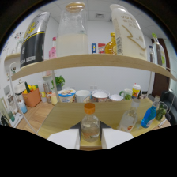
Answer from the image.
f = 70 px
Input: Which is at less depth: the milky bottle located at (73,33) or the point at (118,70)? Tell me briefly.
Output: The milky bottle located at (73,33).
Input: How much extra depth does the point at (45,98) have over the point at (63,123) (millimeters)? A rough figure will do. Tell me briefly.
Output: Roughly 394 mm.
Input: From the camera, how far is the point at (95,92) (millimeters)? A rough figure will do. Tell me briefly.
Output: 589 mm, roughly.
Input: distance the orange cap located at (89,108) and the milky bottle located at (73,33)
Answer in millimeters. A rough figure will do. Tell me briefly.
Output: Around 106 mm.
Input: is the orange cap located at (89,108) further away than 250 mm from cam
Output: no
